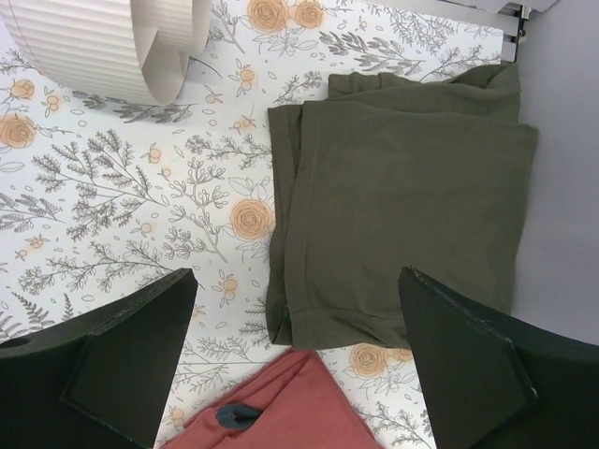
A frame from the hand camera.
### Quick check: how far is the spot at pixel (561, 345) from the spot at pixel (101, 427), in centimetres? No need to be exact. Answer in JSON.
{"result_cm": 10}

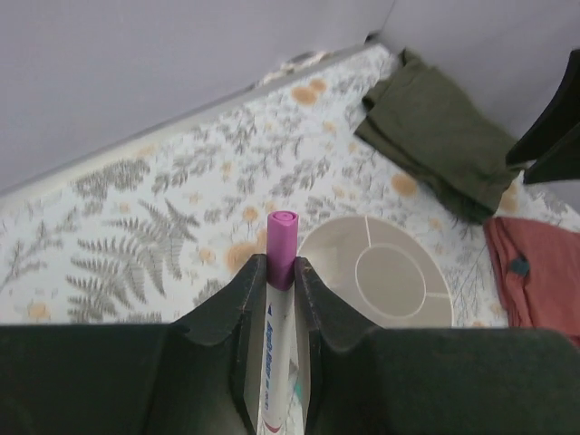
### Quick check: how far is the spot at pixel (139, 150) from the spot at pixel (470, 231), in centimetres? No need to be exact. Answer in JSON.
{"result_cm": 45}

